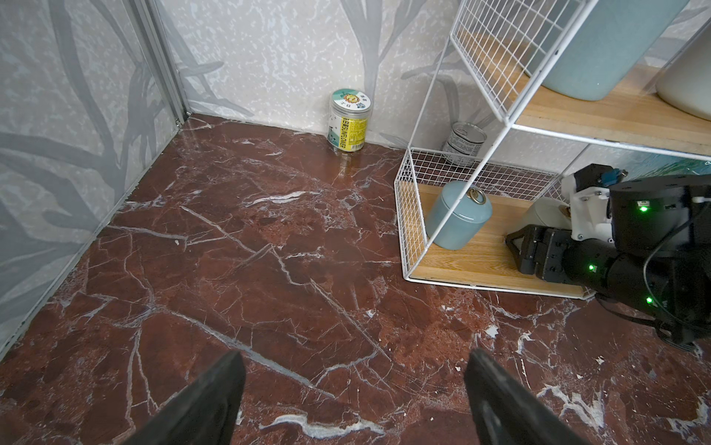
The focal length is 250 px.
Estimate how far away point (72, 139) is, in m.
0.338
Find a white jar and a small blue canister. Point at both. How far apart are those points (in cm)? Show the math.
White jar: at (351, 105), depth ≈ 46.6 cm
Small blue canister: at (472, 212), depth ≈ 34.1 cm
Gap across the image ≈ 25.3 cm
Depth gap = 46.6 − 34.1 = 12.5 cm
Straight-line distance = √(gap across the image² + depth gap²) = √(25.3² + 12.5²) = 28.2 cm
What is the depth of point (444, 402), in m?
0.287
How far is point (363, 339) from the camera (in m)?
0.313
